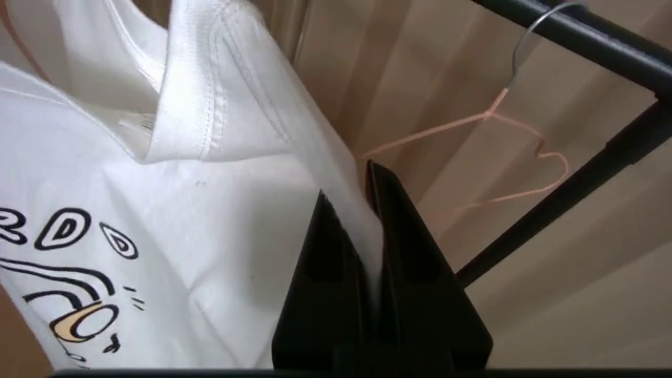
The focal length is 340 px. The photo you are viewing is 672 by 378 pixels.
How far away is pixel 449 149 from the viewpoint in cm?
67.5

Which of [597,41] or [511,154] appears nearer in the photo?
[597,41]

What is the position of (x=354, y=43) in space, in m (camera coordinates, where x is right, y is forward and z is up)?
(0.034, 0.598, 0.260)

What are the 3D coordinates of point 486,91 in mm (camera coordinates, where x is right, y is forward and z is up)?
(254, 565, 165)

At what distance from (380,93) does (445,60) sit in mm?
138

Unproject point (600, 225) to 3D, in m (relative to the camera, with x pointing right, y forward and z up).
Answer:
(0.522, 0.660, -0.069)

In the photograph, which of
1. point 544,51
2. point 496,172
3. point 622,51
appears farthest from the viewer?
point 496,172

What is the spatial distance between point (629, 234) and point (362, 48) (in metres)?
0.625

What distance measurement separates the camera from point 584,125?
545 millimetres

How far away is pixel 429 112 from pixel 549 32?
431 mm

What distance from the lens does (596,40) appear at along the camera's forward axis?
0.665ft

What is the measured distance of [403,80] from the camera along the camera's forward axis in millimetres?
610

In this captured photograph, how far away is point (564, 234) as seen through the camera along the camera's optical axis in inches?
27.89

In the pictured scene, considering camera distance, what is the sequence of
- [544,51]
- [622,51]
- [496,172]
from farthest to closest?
[496,172] → [544,51] → [622,51]

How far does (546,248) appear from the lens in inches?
29.74

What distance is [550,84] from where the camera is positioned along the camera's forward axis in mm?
521

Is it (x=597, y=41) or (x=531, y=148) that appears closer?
(x=597, y=41)

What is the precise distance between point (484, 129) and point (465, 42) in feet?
0.547

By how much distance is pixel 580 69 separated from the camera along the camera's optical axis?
49.1 centimetres

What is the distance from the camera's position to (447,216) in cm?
80.2

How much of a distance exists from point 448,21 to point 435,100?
0.140m

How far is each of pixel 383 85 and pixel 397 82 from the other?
28 mm

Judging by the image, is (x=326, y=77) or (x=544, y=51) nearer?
(x=544, y=51)
